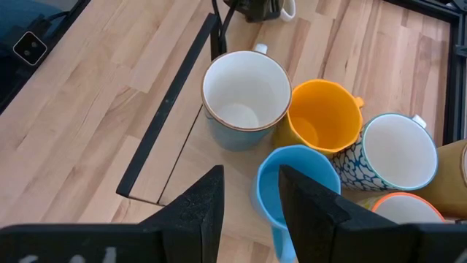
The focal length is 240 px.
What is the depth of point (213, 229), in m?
0.075
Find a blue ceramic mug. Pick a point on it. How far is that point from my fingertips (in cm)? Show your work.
Where the fingertips would meet: pixel (254, 173), depth ≈ 10.9 cm
Blue ceramic mug: pixel (246, 88), depth ≈ 29.1 cm
Forward = object depth - fingertip depth = 29.1 - 10.9 = 18.2 cm
Right of the fingertips ≈ 0.9 cm
Down from the fingertips ≈ -7.3 cm
Straight-line distance = √(forward² + right² + down²) = √(18.2² + 0.9² + (-7.3)²) = 19.6 cm
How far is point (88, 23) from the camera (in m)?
0.450
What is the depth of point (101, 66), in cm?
42.3
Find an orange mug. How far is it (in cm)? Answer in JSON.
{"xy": [319, 125], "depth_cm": 34.1}
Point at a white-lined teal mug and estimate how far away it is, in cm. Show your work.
Pixel: (388, 161)
Edges: (384, 114), (384, 190)
Apparent size = 190 - 114 = 76 px
Physical size ≈ 8.4 cm
Distance = focal length · physical size / apparent size = 240 · 8.4 / 76 = 26.5 cm
